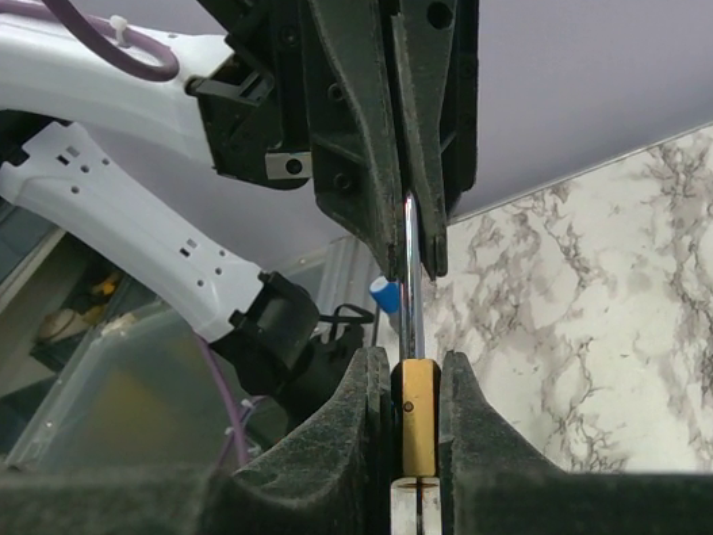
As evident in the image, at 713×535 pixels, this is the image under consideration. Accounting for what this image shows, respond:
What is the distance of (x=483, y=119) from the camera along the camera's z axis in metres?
0.687

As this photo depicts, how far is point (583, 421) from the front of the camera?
0.424 metres

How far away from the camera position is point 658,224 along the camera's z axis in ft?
1.730

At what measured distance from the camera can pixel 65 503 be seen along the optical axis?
3.6cm

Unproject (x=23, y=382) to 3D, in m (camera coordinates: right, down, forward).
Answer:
(-1.322, 0.466, 2.548)

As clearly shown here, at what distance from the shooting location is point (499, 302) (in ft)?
1.871

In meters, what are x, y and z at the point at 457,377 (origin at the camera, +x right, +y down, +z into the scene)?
(0.021, 0.022, 0.117)

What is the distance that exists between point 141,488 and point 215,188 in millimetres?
793

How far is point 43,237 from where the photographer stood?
2485mm

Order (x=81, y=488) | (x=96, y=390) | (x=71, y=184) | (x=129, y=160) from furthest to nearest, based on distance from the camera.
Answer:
(x=96, y=390) > (x=129, y=160) > (x=71, y=184) > (x=81, y=488)

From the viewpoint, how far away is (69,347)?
273.5 cm

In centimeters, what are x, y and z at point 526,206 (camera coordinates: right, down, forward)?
(19.7, -7.1, 66.3)

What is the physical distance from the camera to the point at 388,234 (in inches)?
6.04

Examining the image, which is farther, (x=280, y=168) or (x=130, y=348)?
(x=130, y=348)

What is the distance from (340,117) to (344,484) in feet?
0.505

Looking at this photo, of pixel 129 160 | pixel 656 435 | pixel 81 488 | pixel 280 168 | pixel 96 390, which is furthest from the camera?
pixel 96 390

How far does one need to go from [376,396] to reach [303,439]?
0.023 metres

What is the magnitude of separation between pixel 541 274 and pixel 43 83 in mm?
427

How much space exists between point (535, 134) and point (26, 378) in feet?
8.234

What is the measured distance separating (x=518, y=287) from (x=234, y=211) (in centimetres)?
41.9

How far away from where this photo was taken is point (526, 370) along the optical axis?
0.489m

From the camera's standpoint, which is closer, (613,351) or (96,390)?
(613,351)

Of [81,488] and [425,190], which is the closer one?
[81,488]
